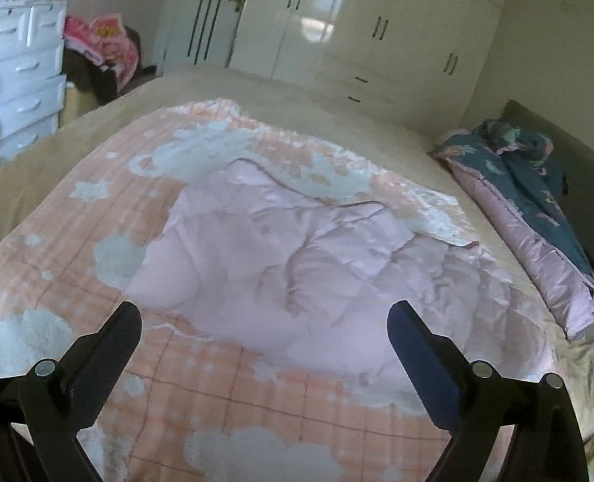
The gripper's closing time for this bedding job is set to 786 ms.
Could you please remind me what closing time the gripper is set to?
786 ms
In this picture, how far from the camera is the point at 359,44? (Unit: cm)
That's 225.3 cm.
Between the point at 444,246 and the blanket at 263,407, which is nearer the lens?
The blanket at 263,407 is closer.
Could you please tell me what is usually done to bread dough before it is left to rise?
It is usually kneaded.
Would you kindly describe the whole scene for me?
A bedroom is seen from above a bed, with two dark gripper fingers at the lower edge of the view. Soft bedding is spread over the bed, including a pale quilted piece on a peach checked cover with cloud shapes. Cabinets with dark handles stand at the back, and a chest of drawers is at the left.
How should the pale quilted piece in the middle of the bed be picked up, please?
Pinch an edge gently and lift slowly.
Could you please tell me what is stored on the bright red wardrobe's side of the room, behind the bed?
The wardrobe is white, not red; its contents aren't visible.
